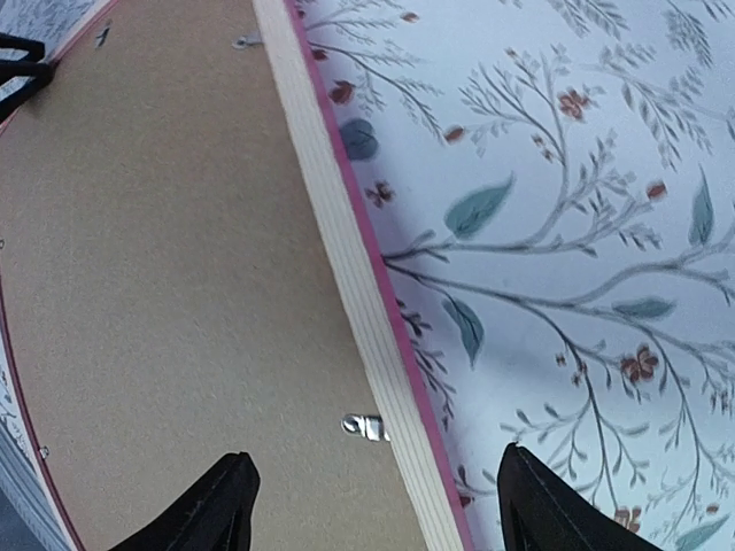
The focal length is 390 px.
[request] At what distance from the camera does point <245, 510> appear, in centimeters? Leave out the unit.
[reply] 8.7
[request] Depth-wise, point <215, 289> or point <562, 332>: which comes first?
[reply] point <562, 332>
[request] Could you estimate how far point <123, 126> is from the camera, in centimeters? Leave out the unit.
[reply] 18.9
[request] How far does point <245, 250> lie from the point of view of this shot, in centimeters? Leave out the unit.
[reply] 16.3
[request] What depth would a depth sensor at the camera report for point <673, 502>, in centimeters? Leave out the unit.
[reply] 11.8
[request] Can you tell how far point <400, 230> is from the camera, in centimeters? Leave out the unit.
[reply] 15.1
